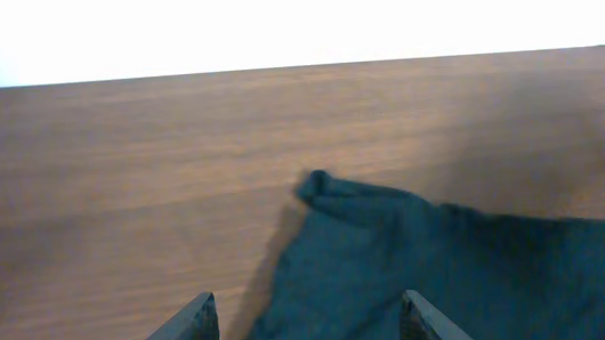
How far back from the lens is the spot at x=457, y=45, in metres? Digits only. 0.442
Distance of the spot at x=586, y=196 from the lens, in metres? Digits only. 0.361
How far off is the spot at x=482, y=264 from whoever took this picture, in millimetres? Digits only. 312
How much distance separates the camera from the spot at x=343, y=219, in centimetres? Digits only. 32.2
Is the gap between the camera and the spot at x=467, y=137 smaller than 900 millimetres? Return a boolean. true
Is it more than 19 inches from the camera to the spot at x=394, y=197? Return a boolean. false
